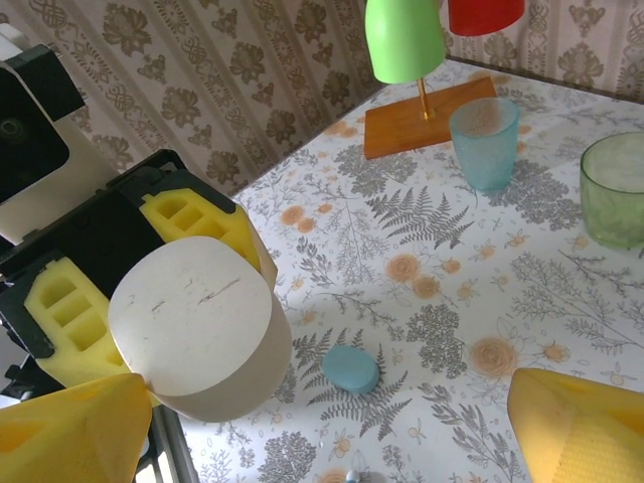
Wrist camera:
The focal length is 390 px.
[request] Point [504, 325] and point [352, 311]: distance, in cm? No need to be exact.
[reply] It's about 17 cm.
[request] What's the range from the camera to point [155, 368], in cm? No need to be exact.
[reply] 9 cm or so.
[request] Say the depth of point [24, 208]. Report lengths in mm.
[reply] About 147 mm from the camera.
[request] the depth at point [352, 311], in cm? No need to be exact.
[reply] About 47 cm.
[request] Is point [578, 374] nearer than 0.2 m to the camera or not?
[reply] Nope.
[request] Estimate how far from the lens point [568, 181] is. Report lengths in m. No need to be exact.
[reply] About 0.48 m from the camera.
